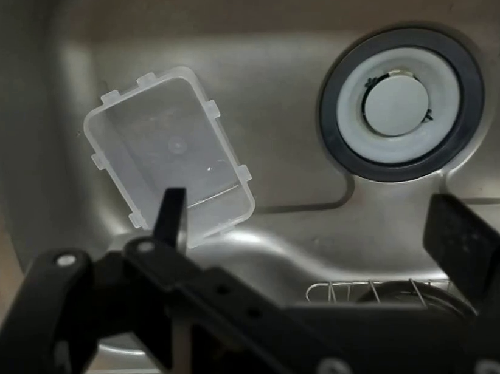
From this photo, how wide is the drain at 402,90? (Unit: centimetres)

19.1

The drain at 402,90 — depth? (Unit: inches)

21.0

